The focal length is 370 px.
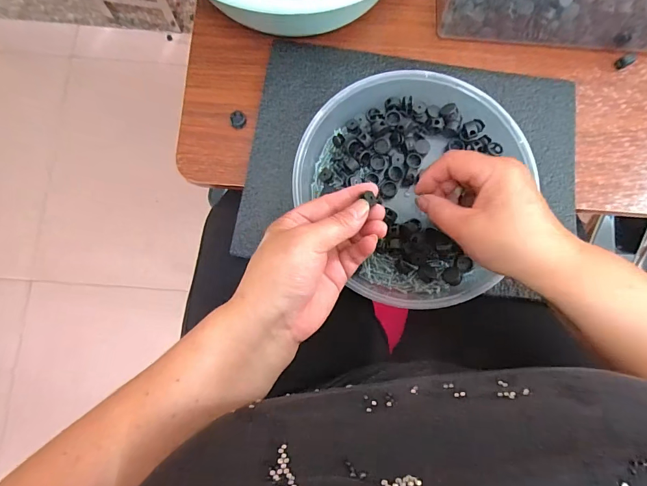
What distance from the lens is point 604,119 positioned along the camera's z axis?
42.1cm

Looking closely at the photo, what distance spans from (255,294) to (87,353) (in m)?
0.906

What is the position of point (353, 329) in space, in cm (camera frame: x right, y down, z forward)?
(3.1, 9.1, 39.5)

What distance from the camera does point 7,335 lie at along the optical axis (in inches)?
32.14

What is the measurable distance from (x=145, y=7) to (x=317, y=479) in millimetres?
1540

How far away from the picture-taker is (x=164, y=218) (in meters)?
1.091

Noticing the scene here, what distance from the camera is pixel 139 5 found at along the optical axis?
1.250m

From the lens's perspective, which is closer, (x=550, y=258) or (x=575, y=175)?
(x=550, y=258)

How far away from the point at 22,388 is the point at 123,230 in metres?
0.421

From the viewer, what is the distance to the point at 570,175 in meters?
0.390

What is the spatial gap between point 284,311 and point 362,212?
9.3cm

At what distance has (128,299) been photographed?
1.008 metres

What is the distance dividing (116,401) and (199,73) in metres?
0.357

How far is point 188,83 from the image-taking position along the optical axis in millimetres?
434

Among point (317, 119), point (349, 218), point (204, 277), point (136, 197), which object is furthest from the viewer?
point (136, 197)

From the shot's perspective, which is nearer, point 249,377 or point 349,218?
point 249,377

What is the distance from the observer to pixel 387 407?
0.166 metres

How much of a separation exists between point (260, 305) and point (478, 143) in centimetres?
28.9

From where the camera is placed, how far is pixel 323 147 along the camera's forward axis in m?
0.391

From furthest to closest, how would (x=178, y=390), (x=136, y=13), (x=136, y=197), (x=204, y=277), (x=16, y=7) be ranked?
1. (x=16, y=7)
2. (x=136, y=13)
3. (x=136, y=197)
4. (x=204, y=277)
5. (x=178, y=390)

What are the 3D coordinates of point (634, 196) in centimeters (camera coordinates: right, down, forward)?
(33.7, -5.0, 40.5)

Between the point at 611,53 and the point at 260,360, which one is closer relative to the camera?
the point at 260,360

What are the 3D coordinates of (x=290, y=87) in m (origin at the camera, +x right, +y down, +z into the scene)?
(-0.037, -0.175, 0.420)
